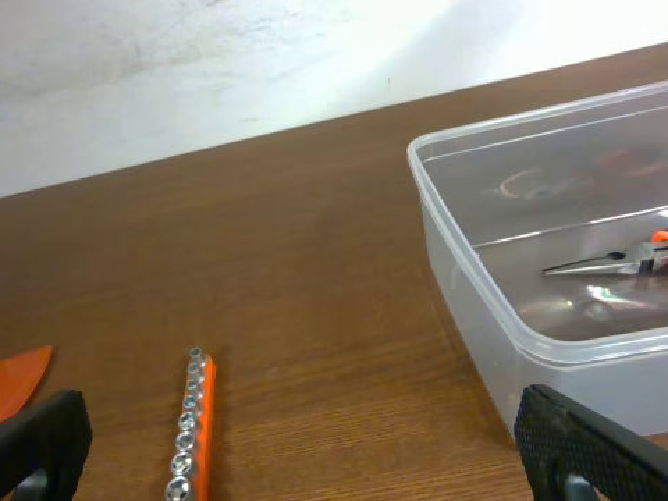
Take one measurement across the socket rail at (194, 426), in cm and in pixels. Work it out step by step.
True size ≈ 2.1 cm
Edges: (177, 423), (212, 429)
Apparent size = √((212 - 177)² + (429 - 423)²) = 36 px
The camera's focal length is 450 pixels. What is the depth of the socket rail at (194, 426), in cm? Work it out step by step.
Depth = focal length · true size / apparent size = 450 · 2.1 / 36 = 26.2 cm
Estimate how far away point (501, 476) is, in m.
0.224
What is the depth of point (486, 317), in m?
0.200
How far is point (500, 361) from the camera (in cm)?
20.7
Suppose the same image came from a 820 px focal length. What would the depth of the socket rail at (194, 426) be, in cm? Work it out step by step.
Depth = focal length · true size / apparent size = 820 · 2.1 / 36 = 47.8 cm
